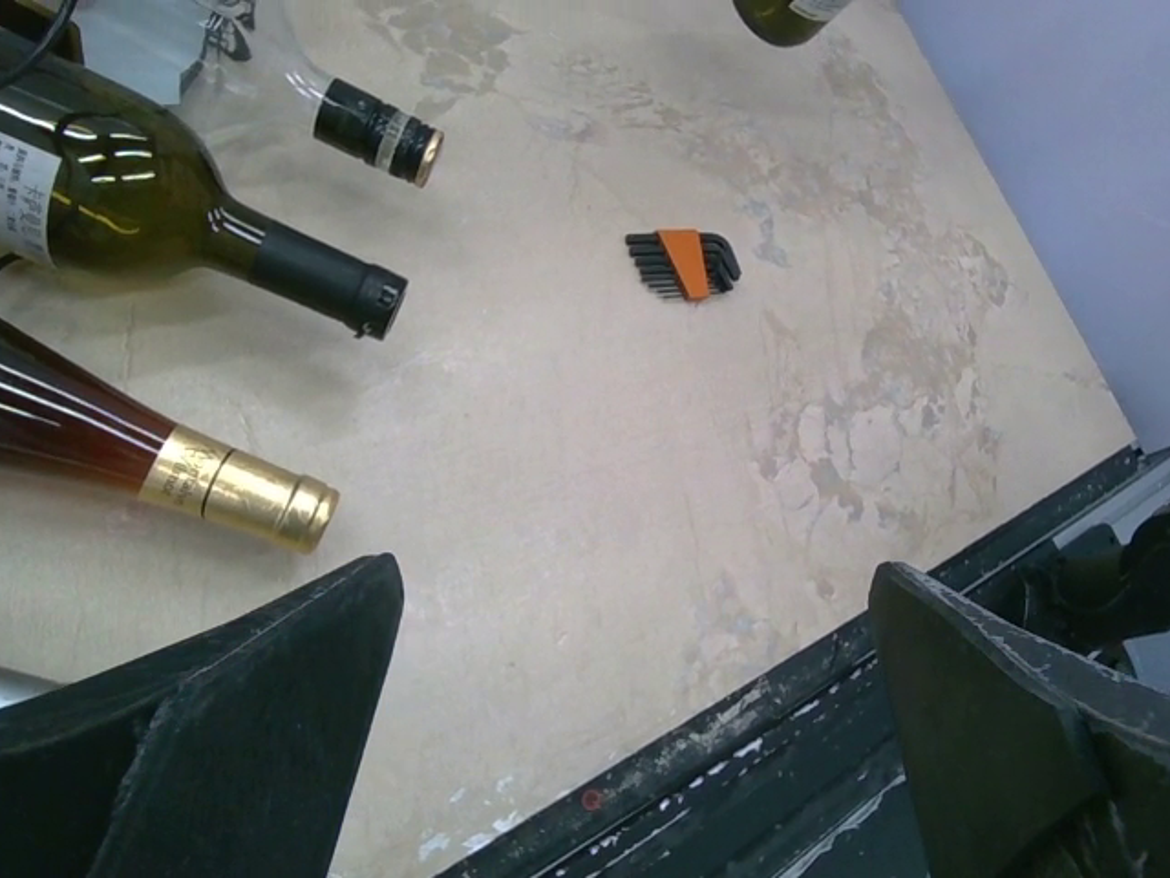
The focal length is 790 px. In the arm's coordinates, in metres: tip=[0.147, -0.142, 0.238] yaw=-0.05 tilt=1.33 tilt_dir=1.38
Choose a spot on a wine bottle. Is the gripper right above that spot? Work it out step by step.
Wine bottle: pixel (52, 165)
Where the gripper would land: (383, 712)
Gap right in the picture ~ -0.153 m
Gap up in the picture ~ 0.160 m
Picture right, in the arm's axes = (cos(yaw), sin(yaw)) = (cos(-0.05), sin(-0.05)) = (0.999, -0.050)
Picture up, in the arm's axes = (-sin(yaw), cos(yaw)) = (0.050, 0.999)
Move = gap right * picture right + gap up * picture up = -0.153 * (0.999, -0.050) + 0.160 * (0.050, 0.999) = (-0.145, 0.167) m
New position = tip + move = (0.147, -0.142) + (-0.145, 0.167) = (0.002, 0.025) m
Length of the move = sqrt((-0.145)**2 + 0.167**2) = 0.221 m
Lined up (within 0.02 m)? 0.221 >= 0.02, so no
